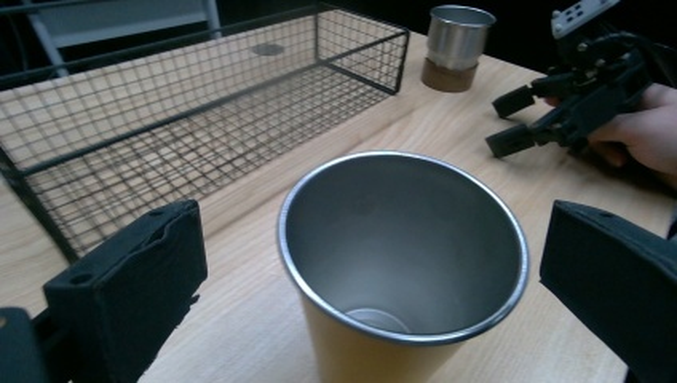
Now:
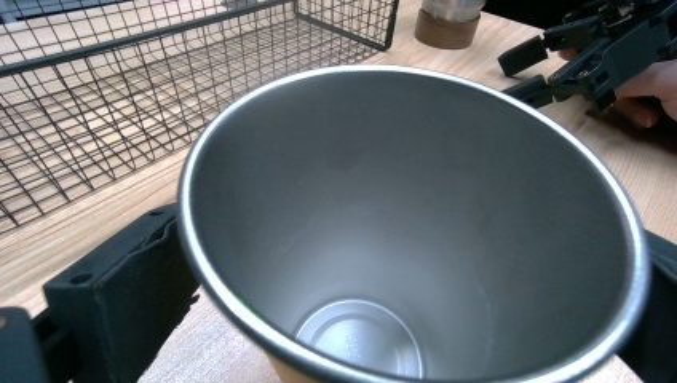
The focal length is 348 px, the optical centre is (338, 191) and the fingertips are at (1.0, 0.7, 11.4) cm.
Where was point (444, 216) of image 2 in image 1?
[432, 246]
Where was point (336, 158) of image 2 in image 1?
[358, 207]
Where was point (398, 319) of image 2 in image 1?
[401, 322]
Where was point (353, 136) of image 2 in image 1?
[370, 192]
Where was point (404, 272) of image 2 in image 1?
[405, 286]
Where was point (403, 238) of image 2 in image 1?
[404, 261]
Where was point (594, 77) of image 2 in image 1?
[565, 128]
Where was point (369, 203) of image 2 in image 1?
[380, 236]
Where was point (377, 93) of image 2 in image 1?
[386, 166]
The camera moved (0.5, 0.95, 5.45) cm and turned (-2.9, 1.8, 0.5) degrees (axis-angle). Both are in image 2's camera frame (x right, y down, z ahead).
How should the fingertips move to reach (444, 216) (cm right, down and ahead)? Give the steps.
Match in image 1: (432, 246)
Lens distortion: small
Without the rotation = (432, 246) rotated by (2.9, -1.8, -0.5) degrees = (420, 227)
Shift in x = 420 - 444 = -24 px
Pixels from centre = 420 - 338 = 82 px
Depth = (focal length * move right - pixels from centre * move ahead) / shift = (348 * 0.5 - 82 * 5.45) / (-24) = (174 - 446.9) / (-24) = -272.9 / (-24) = 11.4 cm
Right of the camera = (x - centre x) * depth / focal length = (444 - 338) * 11.4 / 348 = 3.5 cm
Down from the camera = (y - centre y) * depth / focal length = (216 - 191) * 11.4 / 348 = 0.8 cm
Offset = (right, down, depth) - fingertips = (3.5, 0.8, 11.4) - (1.0, 0.7, 11.4) = (2.5, 0.1, 0.0) cm
Would the fingertips close on that exact spot? maybe
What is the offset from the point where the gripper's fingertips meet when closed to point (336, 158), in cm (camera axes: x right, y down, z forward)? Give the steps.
Match in image 1: (358, 207)
Lens distortion: small
Without the rotation = (358, 207) rotated by (2.9, -1.8, -0.5) degrees = (347, 189)
Shift in y = 189 - 158 = 31 px
Pixels from centre = 189 - 191 = -2 px
Depth = (focal length * move down - pixels from centre * move ahead) / shift = (348 * 0.95 - (-2) * 5.45) / 31 = (330.6 - (-10.9)) / 31 = 341.5 / 31 = 11.0 cm
Right of the camera = (x - centre x) * depth / focal length = (336 - 338) * 11.0 / 348 = -0.1 cm
Down from the camera = (y - centre y) * depth / focal length = (158 - 191) * 11.0 / 348 = -1.0 cm
Offset = (right, down, depth) - fingertips = (-0.1, -1.0, 11.0) - (1.0, 0.7, 11.4) = (-1.1, -1.7, -0.4) cm
Would the fingertips close on that exact spot? no
